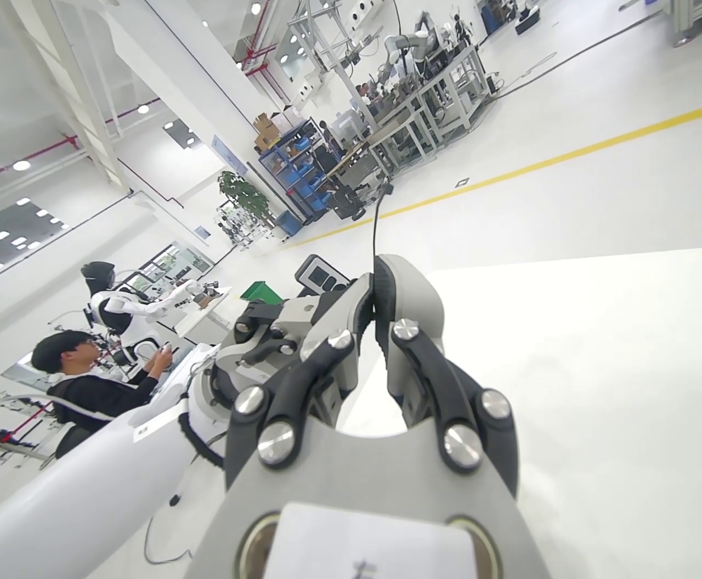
far object the spot at (483, 240) vs the spot at (353, 223) ... The spot at (353, 223)
the spot at (354, 216) or the spot at (203, 159) farther away ... The spot at (203, 159)
the spot at (395, 171) z-depth ... 13 feet
the spot at (395, 171) → the spot at (483, 240) length ... 9 feet
